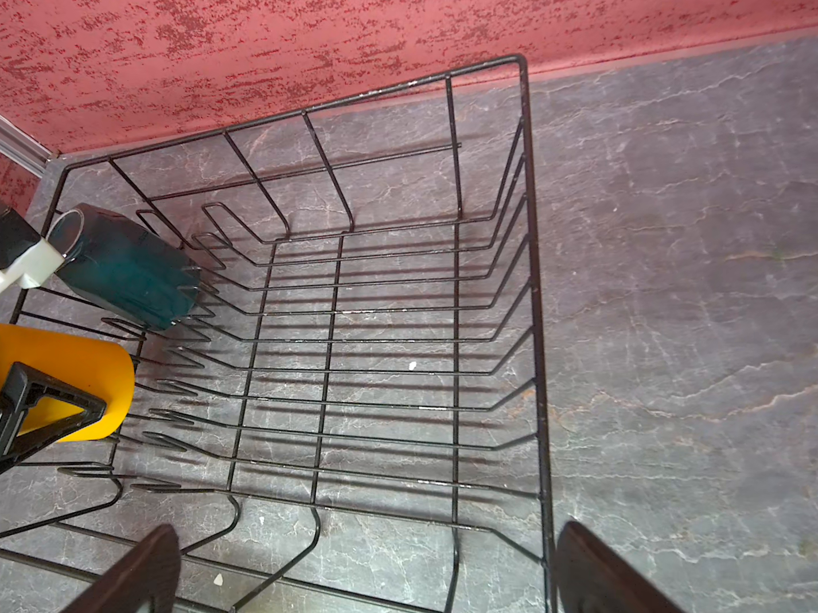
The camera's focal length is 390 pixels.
Sideways adjustment for the dish rack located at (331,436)? A rough figure will do. Write numbers in words. Answer: Left by one inch.
Forward gap along the tool axis between gripper tips and the dish rack? A rough figure will do. Write numbers in words. Answer: Eight inches.
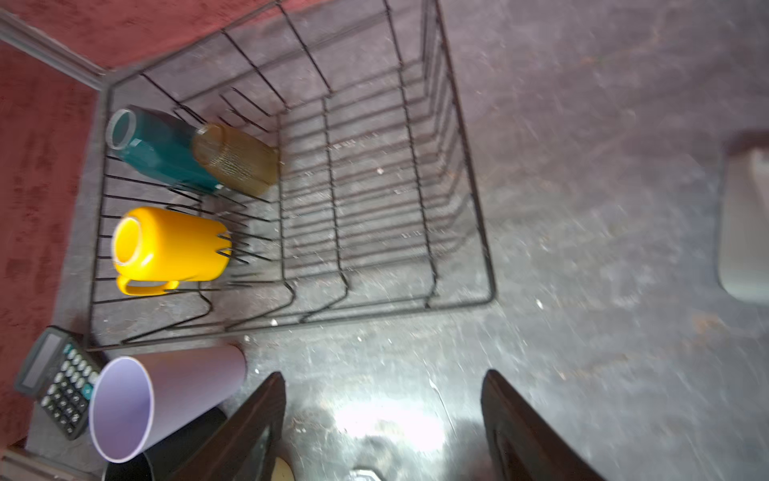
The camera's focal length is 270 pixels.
Sideways adjustment for the yellow mug located at (166,244)? A rough figure will do. Write numbers in words. Answer: Left by nine inches.
Forward gap along the tool axis between gripper tips and the dish rack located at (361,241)? A rough figure will do. Write numbers in words. Answer: Ten inches.
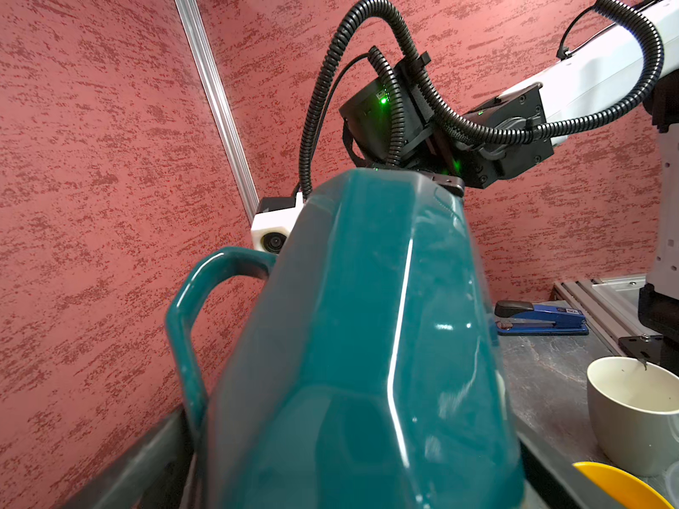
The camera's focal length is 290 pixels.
Sideways adjustment for the yellow mug? A rough figure will do. Write numbers in words. Answer: Right by ten inches.
Forward gap along the tool axis between gripper tips and the yellow mug? A rough figure will do. Write numbers in words. Answer: Three inches.
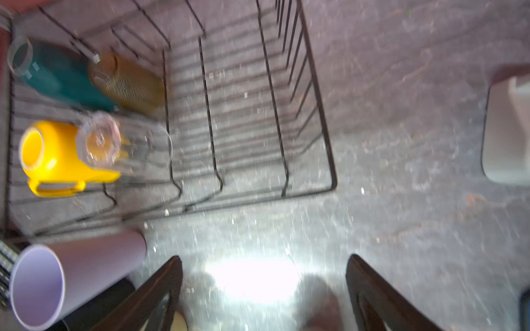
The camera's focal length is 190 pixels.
Sideways adjustment for the mug located at (50,163)? A rough figure will do. Write numbers in words. Answer: Left by eleven inches.
Forward gap along the tool axis between gripper tips and the mug located at (50,163)? A rough figure will do. Write numbers in words. Answer: Six inches.
